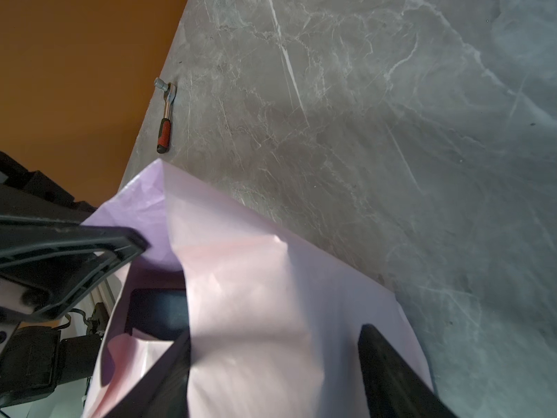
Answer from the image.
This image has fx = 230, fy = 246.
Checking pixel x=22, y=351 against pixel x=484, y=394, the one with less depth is pixel x=484, y=394.
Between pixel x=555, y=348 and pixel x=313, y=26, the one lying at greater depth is pixel x=313, y=26.
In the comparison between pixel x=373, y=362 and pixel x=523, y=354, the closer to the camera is pixel x=373, y=362.
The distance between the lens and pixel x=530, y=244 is 5.3 in.
